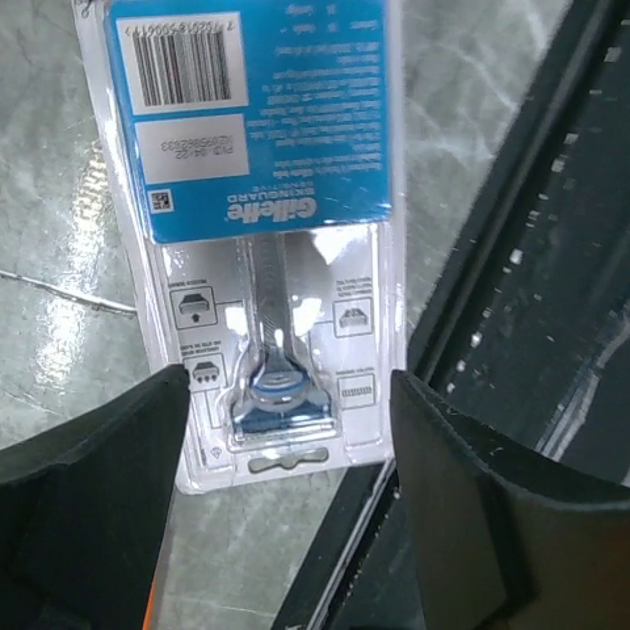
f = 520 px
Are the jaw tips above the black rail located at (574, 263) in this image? No
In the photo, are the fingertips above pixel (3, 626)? Yes
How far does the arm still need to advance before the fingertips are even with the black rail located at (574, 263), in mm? 76 millimeters
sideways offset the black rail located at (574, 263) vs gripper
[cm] Right: 11.7 centimeters
